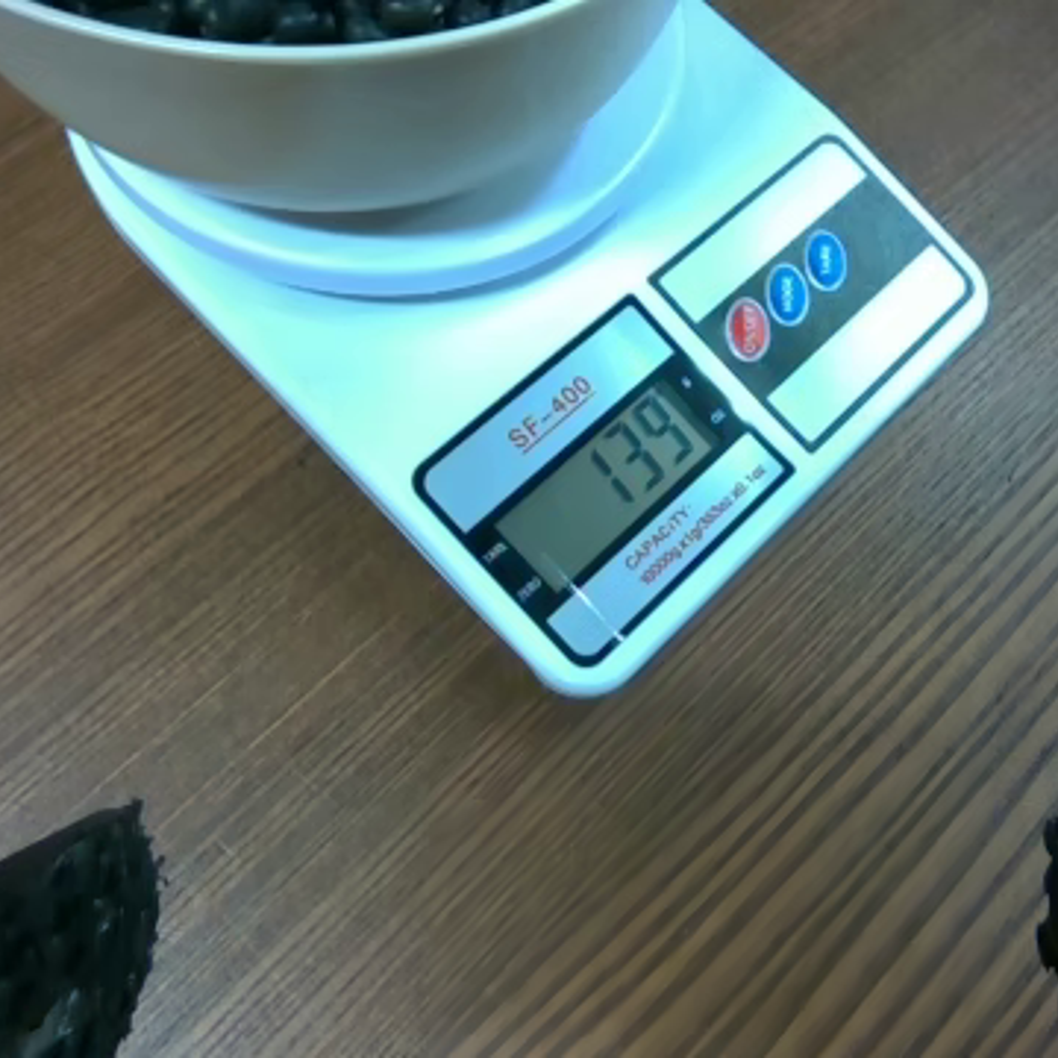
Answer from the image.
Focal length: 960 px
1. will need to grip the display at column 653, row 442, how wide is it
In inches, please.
0.8 inches
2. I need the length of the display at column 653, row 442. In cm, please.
4.9 centimetres
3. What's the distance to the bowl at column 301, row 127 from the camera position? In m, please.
0.145 metres
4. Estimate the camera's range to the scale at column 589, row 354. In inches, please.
8.4 inches
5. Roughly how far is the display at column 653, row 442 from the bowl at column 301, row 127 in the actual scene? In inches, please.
3.8 inches
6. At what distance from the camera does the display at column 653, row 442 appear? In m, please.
0.213 metres
